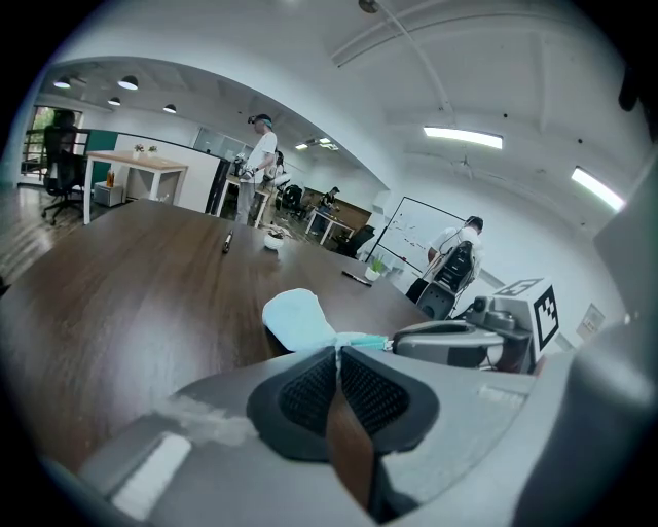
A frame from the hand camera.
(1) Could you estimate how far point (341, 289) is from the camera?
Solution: About 0.48 m.
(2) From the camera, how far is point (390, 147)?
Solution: Its depth is about 2.78 m.
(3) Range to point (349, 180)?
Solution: That's 4.44 m.
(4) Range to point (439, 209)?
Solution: Roughly 1.80 m.
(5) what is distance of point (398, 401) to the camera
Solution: 0.05 m from the camera.
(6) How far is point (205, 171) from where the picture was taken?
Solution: About 1.57 m.
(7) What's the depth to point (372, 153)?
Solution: The depth is 2.71 m.
